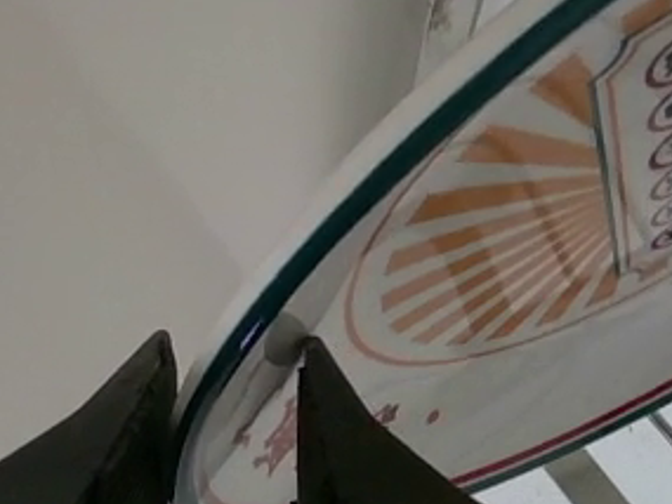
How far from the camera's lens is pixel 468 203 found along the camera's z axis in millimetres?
150

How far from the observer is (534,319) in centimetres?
19.3

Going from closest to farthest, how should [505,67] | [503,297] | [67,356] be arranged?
[505,67] → [503,297] → [67,356]

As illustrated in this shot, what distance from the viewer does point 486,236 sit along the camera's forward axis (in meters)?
0.161

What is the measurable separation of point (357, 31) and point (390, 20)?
0.057ft

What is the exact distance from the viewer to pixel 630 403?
0.769ft

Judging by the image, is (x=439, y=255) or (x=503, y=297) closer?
(x=439, y=255)

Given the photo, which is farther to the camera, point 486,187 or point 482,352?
point 482,352

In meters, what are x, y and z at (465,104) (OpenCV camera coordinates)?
(0.015, -0.017, 0.110)

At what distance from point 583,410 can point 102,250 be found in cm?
27.6

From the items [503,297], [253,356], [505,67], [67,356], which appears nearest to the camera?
[505,67]

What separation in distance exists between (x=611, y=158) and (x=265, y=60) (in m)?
0.254

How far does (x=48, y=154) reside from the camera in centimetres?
35.4

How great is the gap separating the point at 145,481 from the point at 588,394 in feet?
0.506

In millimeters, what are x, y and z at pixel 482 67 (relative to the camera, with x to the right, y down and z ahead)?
(17, -21, 108)

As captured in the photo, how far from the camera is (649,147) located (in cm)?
15.7

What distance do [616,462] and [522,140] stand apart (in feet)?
1.294

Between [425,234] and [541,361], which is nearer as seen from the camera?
[425,234]

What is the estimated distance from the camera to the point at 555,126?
5.57 inches

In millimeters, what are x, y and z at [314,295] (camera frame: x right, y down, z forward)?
(-3, 6, 134)

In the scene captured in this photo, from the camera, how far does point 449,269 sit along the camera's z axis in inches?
6.41

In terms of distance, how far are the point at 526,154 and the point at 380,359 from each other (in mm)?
50

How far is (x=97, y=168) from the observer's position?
382mm
